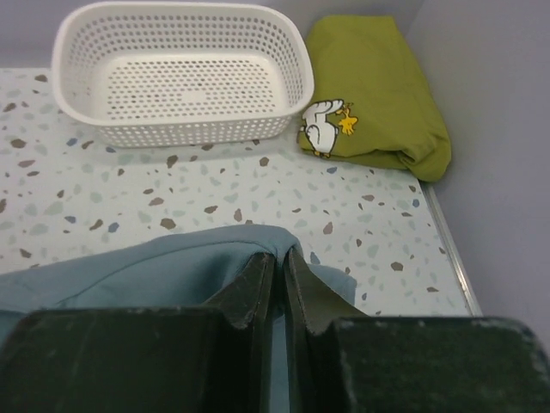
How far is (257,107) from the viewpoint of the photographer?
0.573 meters

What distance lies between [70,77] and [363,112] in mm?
424

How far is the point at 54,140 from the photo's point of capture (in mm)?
493

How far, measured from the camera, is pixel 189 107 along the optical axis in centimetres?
55.1

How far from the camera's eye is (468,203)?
52.4 centimetres

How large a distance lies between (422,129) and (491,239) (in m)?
0.190

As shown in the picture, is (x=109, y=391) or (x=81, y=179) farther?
(x=81, y=179)

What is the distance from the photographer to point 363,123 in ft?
1.655

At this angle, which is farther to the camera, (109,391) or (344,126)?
(344,126)

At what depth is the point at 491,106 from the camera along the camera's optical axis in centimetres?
47.1

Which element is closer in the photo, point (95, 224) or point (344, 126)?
point (95, 224)

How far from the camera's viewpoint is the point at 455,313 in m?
0.474

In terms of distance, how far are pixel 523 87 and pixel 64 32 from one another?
2.042 feet

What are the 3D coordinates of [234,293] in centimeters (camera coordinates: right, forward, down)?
(-1.3, 9.0, 2.2)

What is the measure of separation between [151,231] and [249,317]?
42.1 cm

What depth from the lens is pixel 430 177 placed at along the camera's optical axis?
1.788 feet

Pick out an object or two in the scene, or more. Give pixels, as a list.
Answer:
- blue cloth [155, 267]

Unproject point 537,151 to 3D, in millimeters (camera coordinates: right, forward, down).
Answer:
(315, 411, -75)
